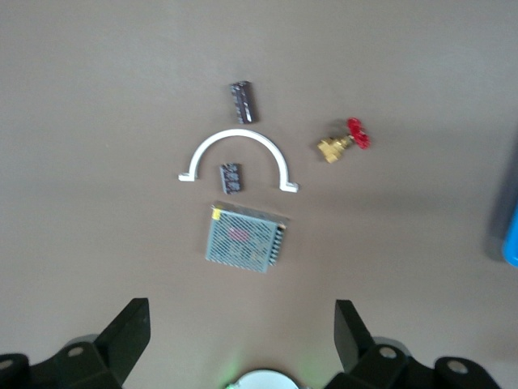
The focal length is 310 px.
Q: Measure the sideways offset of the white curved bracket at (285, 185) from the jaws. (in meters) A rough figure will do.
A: For the fingers to line up with the white curved bracket at (285, 185), the hand should shift 0.05 meters to the right.
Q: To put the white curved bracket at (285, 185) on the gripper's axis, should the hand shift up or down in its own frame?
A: For pointing at the white curved bracket at (285, 185), the required vertical shift in the end effector's frame is up.
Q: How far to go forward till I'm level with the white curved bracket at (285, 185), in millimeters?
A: The remaining forward travel before the fingers are even with the white curved bracket at (285, 185) is 359 millimeters.
